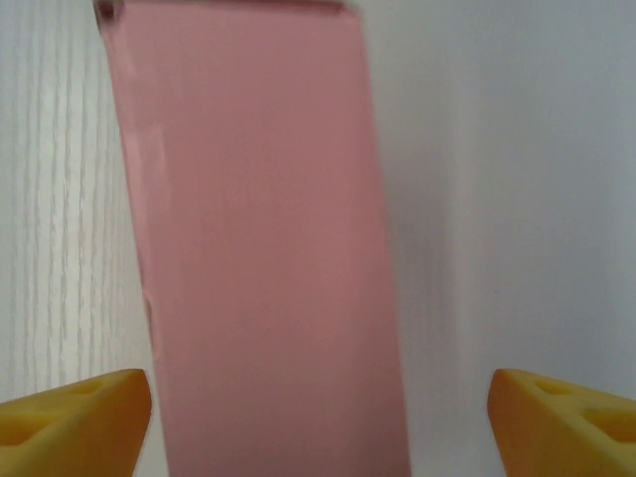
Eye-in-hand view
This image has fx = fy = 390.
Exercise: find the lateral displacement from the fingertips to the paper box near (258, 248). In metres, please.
The horizontal offset in the image from the tool tip to the paper box near (258, 248) is 0.011 m left.
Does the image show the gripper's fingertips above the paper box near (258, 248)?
No.
